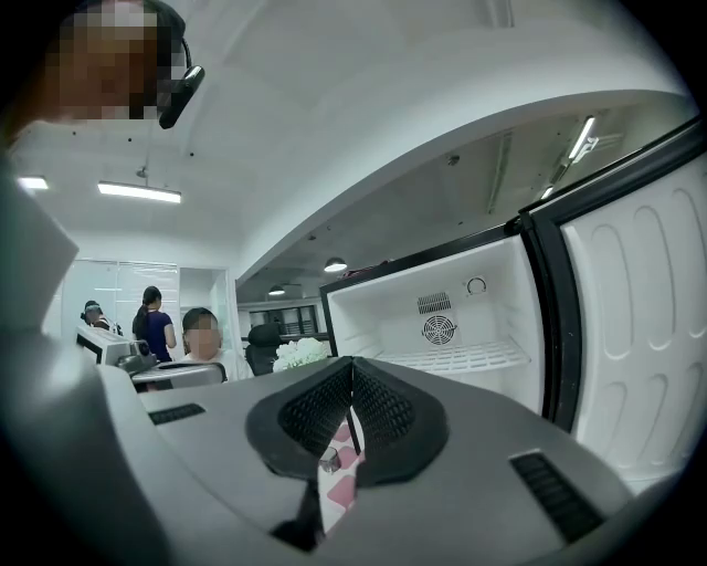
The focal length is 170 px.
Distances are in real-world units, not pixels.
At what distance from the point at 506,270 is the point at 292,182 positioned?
7.571 ft

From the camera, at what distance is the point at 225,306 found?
2682 mm

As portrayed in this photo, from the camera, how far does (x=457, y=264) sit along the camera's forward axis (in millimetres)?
249

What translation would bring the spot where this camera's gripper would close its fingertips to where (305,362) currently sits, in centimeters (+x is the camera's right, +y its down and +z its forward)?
(-11.3, 15.2, 27.3)

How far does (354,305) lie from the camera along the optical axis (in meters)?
0.430

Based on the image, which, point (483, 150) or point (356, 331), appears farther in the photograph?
point (483, 150)

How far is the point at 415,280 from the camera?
1.101 ft

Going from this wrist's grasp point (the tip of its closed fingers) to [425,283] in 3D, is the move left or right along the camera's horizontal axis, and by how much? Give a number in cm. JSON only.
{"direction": "right", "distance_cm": 18.7}

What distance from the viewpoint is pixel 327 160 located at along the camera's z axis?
1528 millimetres

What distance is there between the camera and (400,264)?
283mm

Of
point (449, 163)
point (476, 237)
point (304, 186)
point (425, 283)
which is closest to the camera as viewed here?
point (476, 237)

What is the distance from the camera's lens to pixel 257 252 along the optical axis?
2393mm

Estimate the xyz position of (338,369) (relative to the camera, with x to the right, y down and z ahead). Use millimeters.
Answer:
(-9, 54, 93)

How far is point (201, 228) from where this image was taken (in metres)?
2.454

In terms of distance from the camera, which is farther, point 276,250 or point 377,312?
point 276,250

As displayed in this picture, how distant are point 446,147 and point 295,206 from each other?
1632mm

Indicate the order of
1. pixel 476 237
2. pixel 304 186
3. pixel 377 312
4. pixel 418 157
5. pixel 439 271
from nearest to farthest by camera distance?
pixel 476 237 → pixel 439 271 → pixel 377 312 → pixel 418 157 → pixel 304 186

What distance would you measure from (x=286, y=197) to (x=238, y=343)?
2.690 meters

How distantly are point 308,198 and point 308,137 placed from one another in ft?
3.233

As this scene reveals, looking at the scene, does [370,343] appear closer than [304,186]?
Yes

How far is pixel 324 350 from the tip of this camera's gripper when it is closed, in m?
0.349

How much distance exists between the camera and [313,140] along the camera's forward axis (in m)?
1.698

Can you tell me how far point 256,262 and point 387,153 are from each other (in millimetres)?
2365

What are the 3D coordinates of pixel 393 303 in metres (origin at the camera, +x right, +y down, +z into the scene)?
(0.122, 0.075, 0.504)

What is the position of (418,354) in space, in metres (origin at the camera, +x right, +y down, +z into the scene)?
(0.171, 0.202, 0.411)

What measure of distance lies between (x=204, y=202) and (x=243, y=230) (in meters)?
1.086

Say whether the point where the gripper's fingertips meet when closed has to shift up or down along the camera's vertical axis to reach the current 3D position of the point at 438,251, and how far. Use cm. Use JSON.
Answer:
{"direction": "up", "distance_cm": 9.7}
